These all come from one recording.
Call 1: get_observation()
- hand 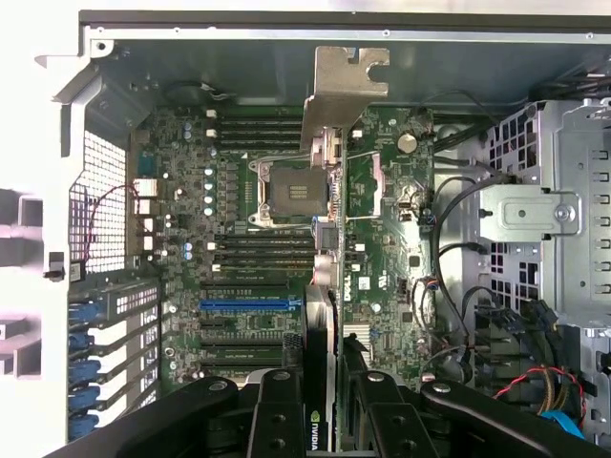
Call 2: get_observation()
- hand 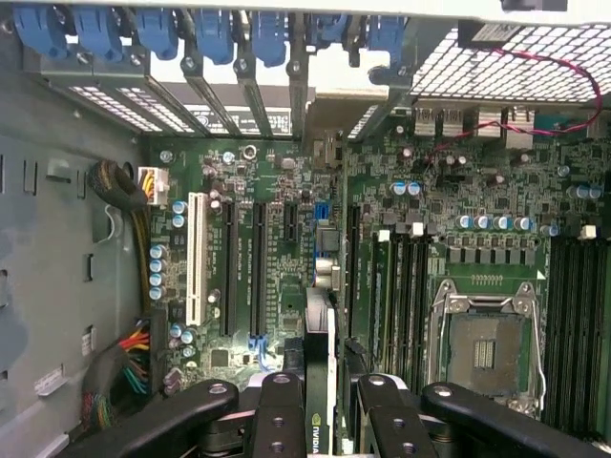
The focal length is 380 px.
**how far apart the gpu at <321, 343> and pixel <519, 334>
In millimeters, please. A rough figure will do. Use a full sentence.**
As the crow flies, the gpu at <321, 343> to pixel <519, 334> is 194 mm.

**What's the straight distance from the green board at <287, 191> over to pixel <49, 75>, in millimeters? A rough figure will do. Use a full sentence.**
The actual distance between the green board at <287, 191> and pixel <49, 75> is close to 144 mm.

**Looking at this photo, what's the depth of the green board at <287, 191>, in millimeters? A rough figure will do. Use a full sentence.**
The distance between the lens and the green board at <287, 191> is 254 mm.

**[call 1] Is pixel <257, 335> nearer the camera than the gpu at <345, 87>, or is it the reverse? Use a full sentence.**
Out of pixel <257, 335> and the gpu at <345, 87>, closest to the camera is the gpu at <345, 87>.

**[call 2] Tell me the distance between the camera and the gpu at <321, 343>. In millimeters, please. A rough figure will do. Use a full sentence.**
As far as I can tell, the gpu at <321, 343> is 130 mm from the camera.

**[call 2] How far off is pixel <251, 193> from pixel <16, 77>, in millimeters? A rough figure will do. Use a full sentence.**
The real-world distance between pixel <16, 77> and pixel <251, 193> is approximately 138 mm.

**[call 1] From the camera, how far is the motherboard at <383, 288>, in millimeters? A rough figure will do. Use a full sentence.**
The motherboard at <383, 288> has a depth from the camera of 390 mm.

